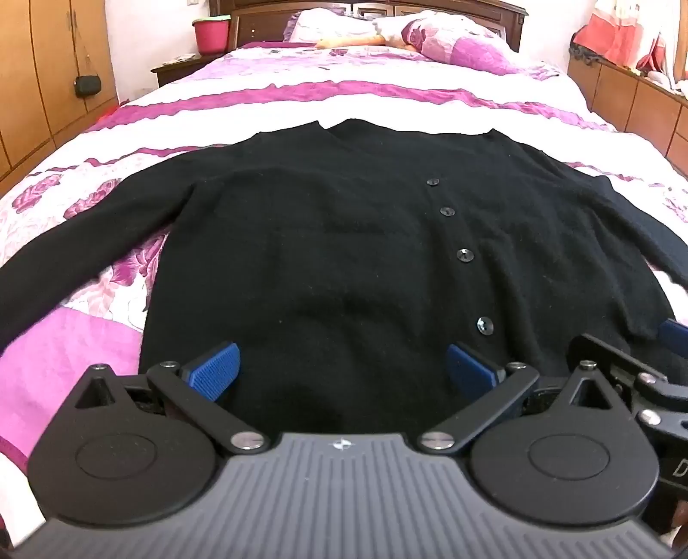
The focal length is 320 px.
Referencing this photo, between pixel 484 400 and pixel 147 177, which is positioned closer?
pixel 484 400

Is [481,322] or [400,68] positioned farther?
[400,68]

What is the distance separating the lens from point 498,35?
151.1 centimetres

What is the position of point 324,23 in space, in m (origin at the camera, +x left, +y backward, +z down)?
(0.111, -1.462, -1.434)

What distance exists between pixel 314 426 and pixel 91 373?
0.326 ft

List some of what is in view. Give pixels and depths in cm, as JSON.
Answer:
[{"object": "black buttoned cardigan", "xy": [344, 240], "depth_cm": 22.4}]

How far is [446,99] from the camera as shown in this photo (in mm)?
529

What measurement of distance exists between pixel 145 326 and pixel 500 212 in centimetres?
28.7

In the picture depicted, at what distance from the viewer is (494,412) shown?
0.223 feet

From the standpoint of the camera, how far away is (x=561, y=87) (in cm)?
69.5

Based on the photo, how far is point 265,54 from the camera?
4.045 ft

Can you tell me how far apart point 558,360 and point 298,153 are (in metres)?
0.306

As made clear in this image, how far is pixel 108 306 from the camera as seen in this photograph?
18.2 centimetres

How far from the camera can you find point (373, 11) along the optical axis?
1510mm

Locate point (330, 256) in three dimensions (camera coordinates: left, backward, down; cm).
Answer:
(0.8, -21.2, -0.9)

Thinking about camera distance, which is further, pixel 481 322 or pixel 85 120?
pixel 85 120

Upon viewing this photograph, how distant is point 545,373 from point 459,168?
0.771 ft

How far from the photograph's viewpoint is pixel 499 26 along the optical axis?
1.490 metres
